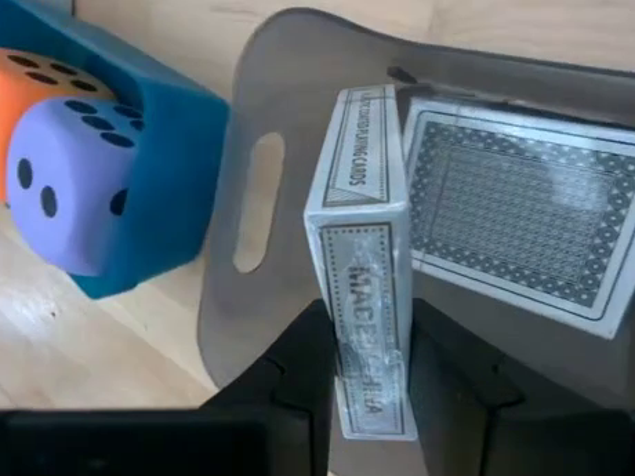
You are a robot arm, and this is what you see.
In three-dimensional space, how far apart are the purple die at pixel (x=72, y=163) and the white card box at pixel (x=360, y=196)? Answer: 19.4 cm
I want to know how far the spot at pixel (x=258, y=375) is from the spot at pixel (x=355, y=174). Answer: 4.4 cm
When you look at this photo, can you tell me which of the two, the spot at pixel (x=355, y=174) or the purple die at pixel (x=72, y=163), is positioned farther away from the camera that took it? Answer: the purple die at pixel (x=72, y=163)
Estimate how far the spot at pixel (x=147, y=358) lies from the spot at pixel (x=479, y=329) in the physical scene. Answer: 26.2 cm
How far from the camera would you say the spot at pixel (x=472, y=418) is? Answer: 6.3 cm
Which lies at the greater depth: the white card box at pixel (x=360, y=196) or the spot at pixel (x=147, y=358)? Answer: the spot at pixel (x=147, y=358)
